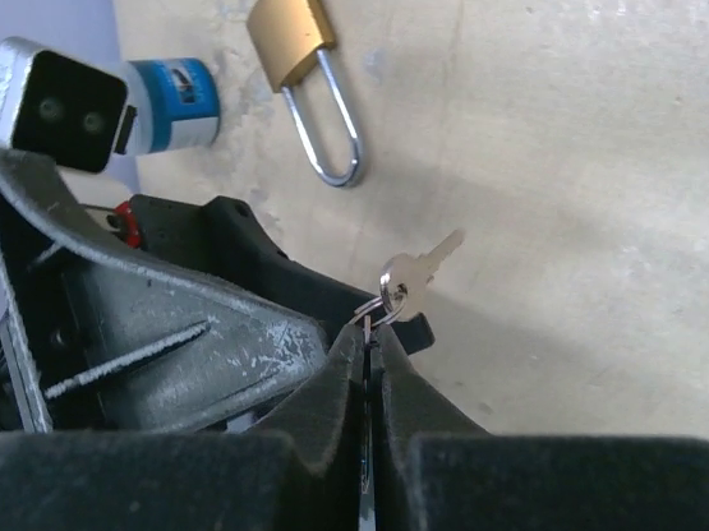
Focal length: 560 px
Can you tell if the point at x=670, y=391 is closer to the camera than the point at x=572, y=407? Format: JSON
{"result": true}
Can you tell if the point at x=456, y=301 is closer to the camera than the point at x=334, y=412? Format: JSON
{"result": false}
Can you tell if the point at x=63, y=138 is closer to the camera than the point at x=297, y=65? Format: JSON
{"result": true}
